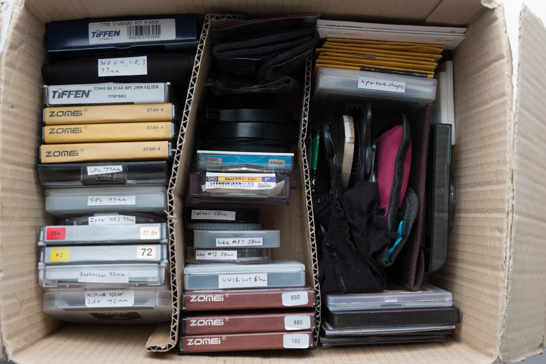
how long is the thing, the tiffen filter box at (123, 34)
A. 31.1 cm
B. 18.2 cm
C. 10.6 cm
D. 53.1 cm
C.
What's the distance to the clear plastic filter case at (104, 173) from the camera position?
A. 34.5 cm
B. 69.2 cm
A.
Tell me how long the yellow filter box at (108, 114) is, end to end.
A. 9.3 cm
B. 16.9 cm
C. 2.8 cm
D. 5.1 cm
A.
How long is the brown zomei filter box at (245, 342) at its longest point?
A. 9.0 cm
B. 17.8 cm
A.
